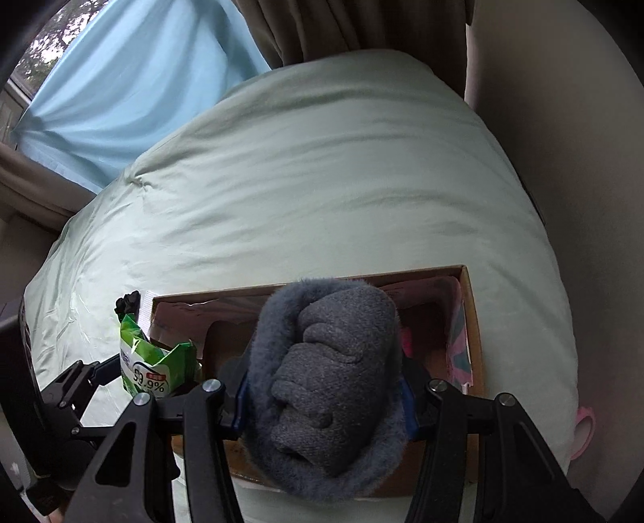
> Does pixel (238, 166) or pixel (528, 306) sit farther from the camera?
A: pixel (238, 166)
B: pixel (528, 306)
A
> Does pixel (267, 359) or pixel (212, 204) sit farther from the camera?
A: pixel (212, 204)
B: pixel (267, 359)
A
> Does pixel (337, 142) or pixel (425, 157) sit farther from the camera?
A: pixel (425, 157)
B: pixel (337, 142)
B
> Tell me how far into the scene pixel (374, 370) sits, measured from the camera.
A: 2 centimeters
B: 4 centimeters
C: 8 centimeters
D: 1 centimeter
C
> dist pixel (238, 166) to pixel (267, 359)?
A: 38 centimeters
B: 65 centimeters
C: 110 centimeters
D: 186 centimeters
A
